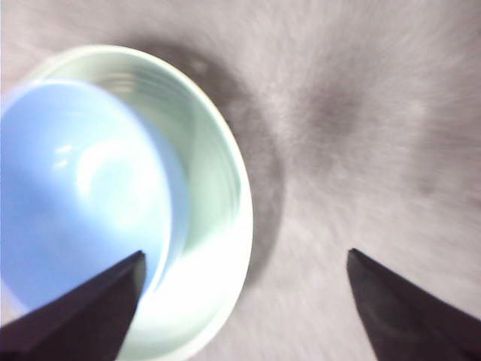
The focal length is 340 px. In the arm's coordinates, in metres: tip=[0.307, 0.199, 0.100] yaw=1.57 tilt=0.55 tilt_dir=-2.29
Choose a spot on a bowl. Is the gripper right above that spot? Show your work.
Bowl: pixel (177, 319)
Where the gripper would land: (300, 232)
Error right in the picture ≈ -0.072 m
Error up in the picture ≈ -0.057 m
Picture right, in the arm's axes = (cos(yaw), sin(yaw)) = (cos(1.57), sin(1.57)) = (0.001, 1.000)
Picture up, in the arm's axes = (-sin(yaw), cos(yaw)) = (-1.000, 0.001)
Move = error right × picture right + error up × picture up = -0.072 × (0.001, 1.000) + (-0.057) × (-1.000, 0.001) = (0.057, -0.072) m
Target = tip + move = (0.307, 0.199) + (0.057, -0.072) = (0.364, 0.127) m
Length of the move = √(0.057² + (-0.072)²) = 0.092 m
Lined up (within 0.02 m)? 0.092 ≥ 0.02, so no
